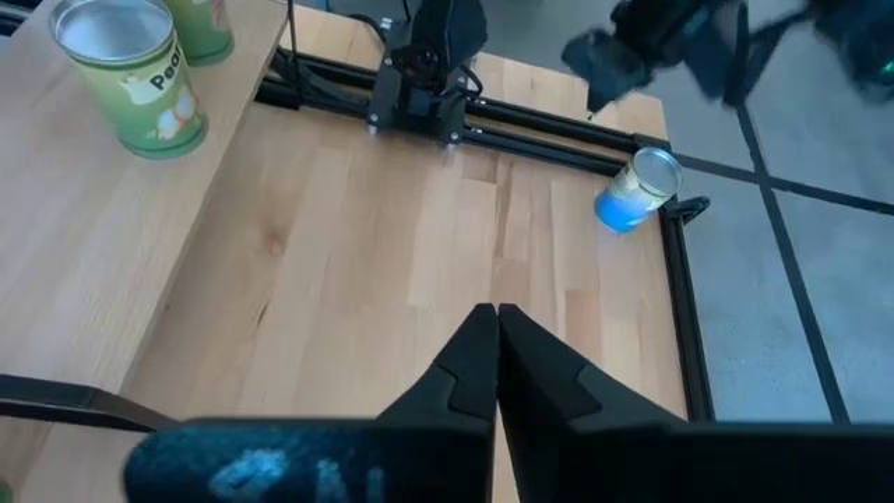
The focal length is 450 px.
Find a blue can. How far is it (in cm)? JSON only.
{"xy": [636, 192], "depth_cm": 54.4}
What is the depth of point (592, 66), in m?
0.32
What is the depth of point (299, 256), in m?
0.50
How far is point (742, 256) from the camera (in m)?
1.77
